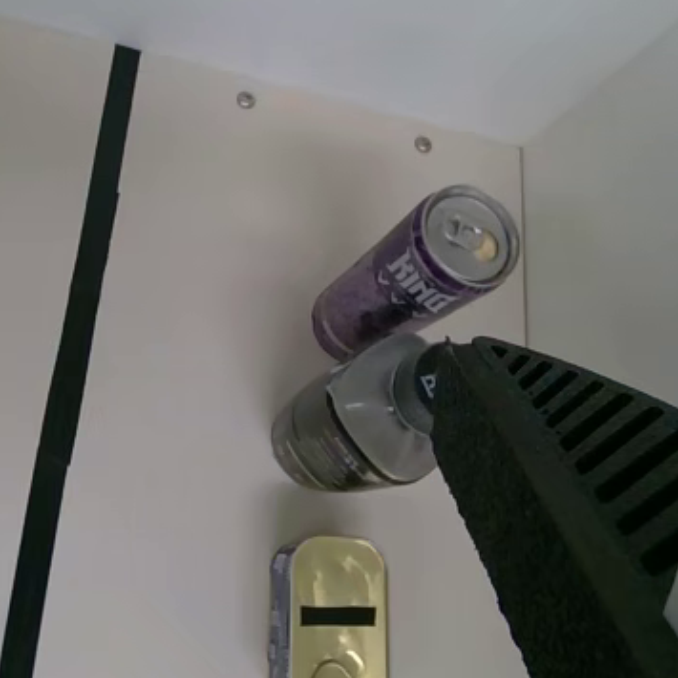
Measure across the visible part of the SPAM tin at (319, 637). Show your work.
Physical size ≈ 6.3 cm
Opposite edges: (272, 637), (388, 637)
Size in pixels = 388 − 272 = 116 px
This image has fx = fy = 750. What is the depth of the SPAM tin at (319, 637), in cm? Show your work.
Distance from the camera = focal length × physical size / size in pixels = 750 × 6.3 / 116 = 40.7 cm
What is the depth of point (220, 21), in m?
0.50
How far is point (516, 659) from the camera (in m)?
0.47
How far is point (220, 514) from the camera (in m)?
0.45
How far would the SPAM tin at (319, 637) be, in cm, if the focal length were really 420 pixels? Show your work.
Distance from the camera = focal length × physical size / size in pixels = 420 × 6.3 / 116 = 22.8 cm
